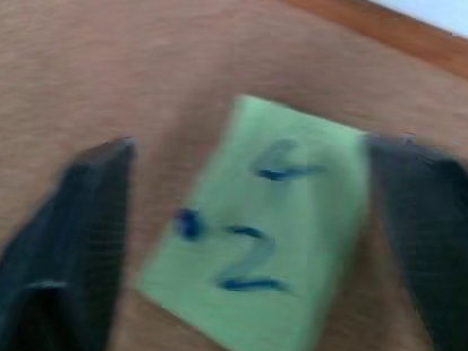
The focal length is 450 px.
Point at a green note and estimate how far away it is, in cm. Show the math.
Position in the image: (278, 200)
Opposite edges: (215, 340), (312, 115)
Span in pixels = sqrt((312 - 215)^2 + (340 - 115)^2) = 245 px
Real span ≈ 8.5 cm
Distance = focal length * real span / span in pixels = 450 * 8.5 / 245 = 15.6 cm
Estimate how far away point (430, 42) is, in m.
0.184
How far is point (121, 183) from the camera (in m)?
0.092
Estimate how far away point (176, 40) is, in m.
0.198
